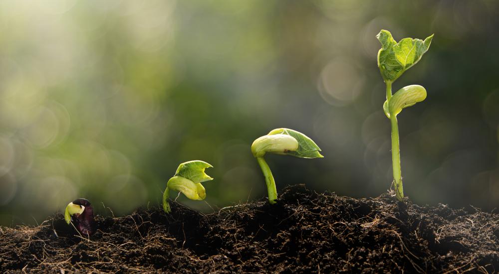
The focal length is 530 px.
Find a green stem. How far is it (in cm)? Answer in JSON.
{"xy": [394, 149], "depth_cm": 24.3}
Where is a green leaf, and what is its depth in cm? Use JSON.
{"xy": [399, 54], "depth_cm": 23.4}
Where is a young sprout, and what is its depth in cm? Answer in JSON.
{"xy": [403, 96], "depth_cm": 23.4}
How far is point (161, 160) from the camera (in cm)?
32.1
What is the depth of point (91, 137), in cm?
32.2
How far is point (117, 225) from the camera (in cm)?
26.2
